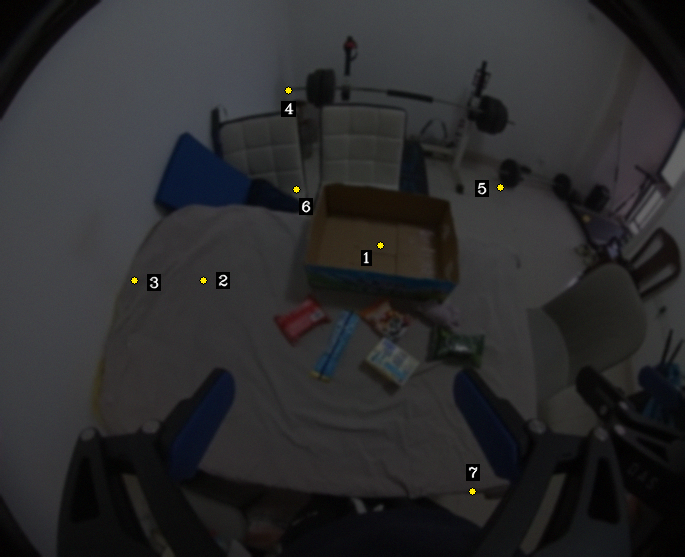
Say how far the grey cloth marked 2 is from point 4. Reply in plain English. Taking depth into account, the grey cloth marked 2 and point 4 are 1.961 metres apart.
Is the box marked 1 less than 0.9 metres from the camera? yes
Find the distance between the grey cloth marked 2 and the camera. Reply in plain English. Relative to the camera, the grey cloth marked 2 sits at a depth of 0.541 metres.
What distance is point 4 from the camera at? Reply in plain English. In this image, the depth of point 4 is roughly 1.742 metres.
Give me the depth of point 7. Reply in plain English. The range from the camera to point 7 is 0.319 metres.
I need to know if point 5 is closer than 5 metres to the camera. yes
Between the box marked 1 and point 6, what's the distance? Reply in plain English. The Euclidean distance from the box marked 1 to point 6 measures 0.712 metres.
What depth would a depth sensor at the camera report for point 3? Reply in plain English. The camera is separated from point 3 by 0.529 metres.
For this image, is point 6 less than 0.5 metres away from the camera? no
